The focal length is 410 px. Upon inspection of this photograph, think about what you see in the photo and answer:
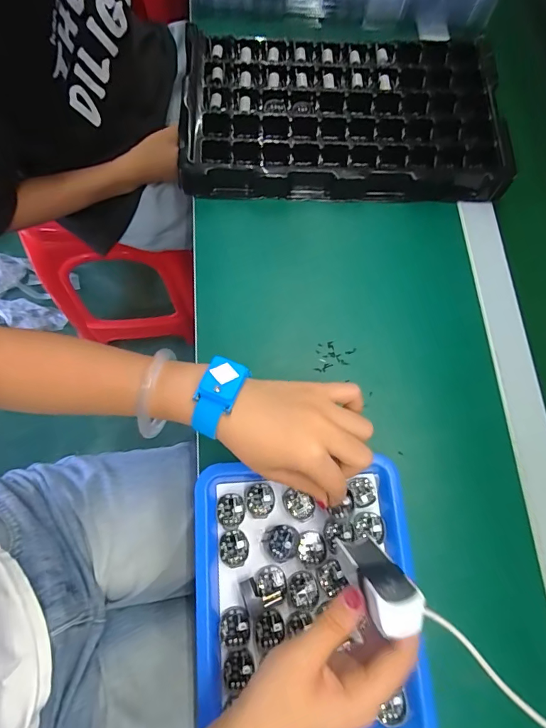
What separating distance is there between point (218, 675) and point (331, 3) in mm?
719

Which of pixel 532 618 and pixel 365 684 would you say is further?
pixel 532 618

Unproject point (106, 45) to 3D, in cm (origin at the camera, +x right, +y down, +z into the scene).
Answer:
(-20.0, -38.1, 49.5)

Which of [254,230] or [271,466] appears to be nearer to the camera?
[271,466]

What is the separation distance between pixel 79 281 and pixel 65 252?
404 millimetres

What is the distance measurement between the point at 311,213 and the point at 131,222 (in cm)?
30.4

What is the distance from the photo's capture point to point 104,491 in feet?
1.545

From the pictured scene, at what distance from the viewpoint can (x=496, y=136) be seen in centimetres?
45.4

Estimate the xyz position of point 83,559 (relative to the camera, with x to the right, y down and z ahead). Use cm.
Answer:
(-20.3, 20.9, 44.2)

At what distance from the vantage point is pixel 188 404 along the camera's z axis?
1.035 ft

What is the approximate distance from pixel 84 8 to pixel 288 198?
0.307 m

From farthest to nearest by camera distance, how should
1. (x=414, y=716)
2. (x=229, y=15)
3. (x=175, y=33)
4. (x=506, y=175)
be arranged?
(x=175, y=33) → (x=229, y=15) → (x=506, y=175) → (x=414, y=716)

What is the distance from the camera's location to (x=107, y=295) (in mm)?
1172

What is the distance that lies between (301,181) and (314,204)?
0.091 ft

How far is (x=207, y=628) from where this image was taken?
13.10 inches

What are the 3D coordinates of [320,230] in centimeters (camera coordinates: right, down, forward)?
(5.2, -14.5, 45.0)

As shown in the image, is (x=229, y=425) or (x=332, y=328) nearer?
(x=229, y=425)

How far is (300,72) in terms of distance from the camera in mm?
477

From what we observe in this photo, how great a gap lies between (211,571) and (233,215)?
1.168 ft

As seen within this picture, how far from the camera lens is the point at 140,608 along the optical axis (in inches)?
18.87

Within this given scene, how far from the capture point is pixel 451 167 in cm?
45.2

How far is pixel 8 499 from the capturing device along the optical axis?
0.431 metres

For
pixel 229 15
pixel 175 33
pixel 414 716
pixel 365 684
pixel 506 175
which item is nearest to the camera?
pixel 365 684
